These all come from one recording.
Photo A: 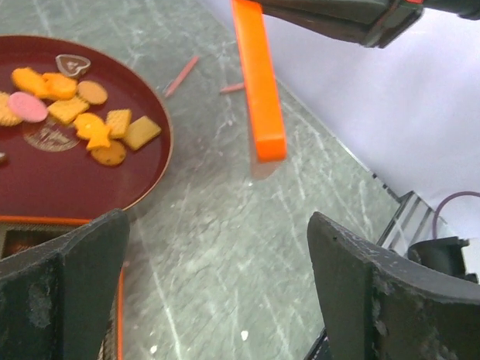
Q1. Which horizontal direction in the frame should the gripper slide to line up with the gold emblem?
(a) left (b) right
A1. a

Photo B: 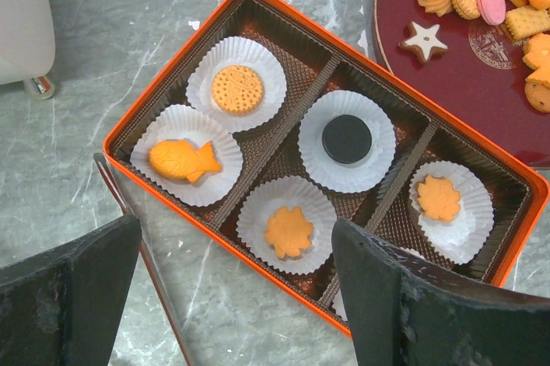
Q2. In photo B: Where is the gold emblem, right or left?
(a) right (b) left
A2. a

